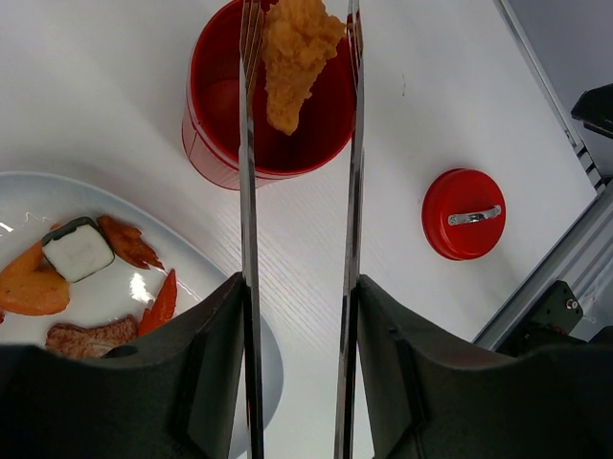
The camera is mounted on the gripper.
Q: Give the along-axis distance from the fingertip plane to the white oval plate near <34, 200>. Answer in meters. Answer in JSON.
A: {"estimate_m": 0.124}
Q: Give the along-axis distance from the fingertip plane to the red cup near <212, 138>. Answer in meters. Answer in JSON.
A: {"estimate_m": 0.092}
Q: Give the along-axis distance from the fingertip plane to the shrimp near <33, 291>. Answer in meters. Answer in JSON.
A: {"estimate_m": 0.067}
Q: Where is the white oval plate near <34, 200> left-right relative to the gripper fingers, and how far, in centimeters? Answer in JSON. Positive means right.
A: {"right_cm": -21.4}
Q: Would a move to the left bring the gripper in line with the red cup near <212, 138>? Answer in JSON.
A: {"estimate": true}
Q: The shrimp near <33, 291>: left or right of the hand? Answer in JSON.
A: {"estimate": "left"}
